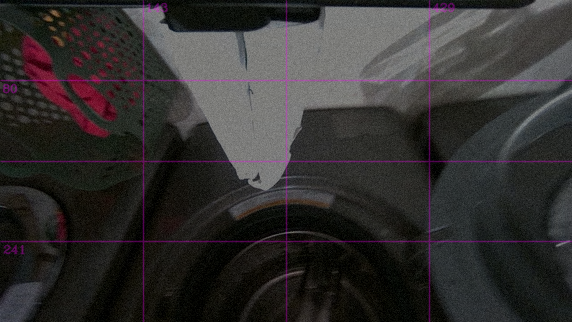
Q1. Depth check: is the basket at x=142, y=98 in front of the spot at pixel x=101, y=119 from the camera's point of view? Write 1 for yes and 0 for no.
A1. 0

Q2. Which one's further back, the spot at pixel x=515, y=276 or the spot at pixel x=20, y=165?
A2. spot at pixel x=20, y=165

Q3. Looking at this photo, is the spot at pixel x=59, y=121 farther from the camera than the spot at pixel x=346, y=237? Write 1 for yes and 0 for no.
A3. 1

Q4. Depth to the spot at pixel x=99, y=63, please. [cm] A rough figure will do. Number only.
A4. 57

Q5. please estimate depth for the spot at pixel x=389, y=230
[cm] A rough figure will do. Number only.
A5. 60

